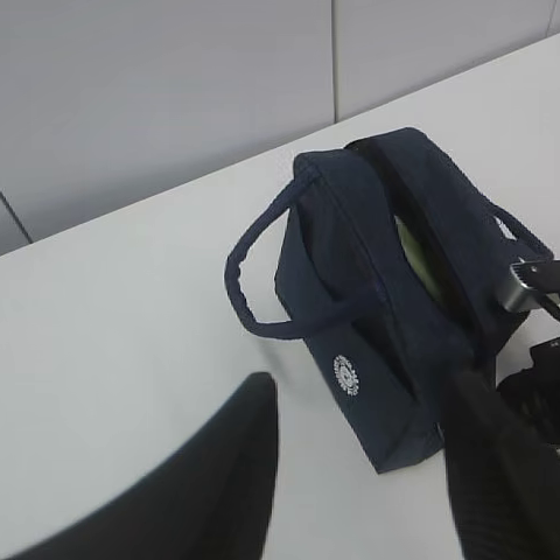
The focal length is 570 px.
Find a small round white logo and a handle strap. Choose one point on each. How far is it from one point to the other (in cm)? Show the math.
Small round white logo: at (347, 378), depth ≈ 43.9 cm
Handle strap: at (342, 312), depth ≈ 39.1 cm
Gap in the image plane ≈ 5.5 cm
Depth gap = 43.9 − 39.1 = 4.8 cm
Straight-line distance = √(gap in the image plane² + depth gap²) = √(5.5² + 4.8²) = 7.3 cm
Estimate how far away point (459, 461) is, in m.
0.106
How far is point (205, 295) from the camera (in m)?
0.578
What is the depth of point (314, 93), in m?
0.737
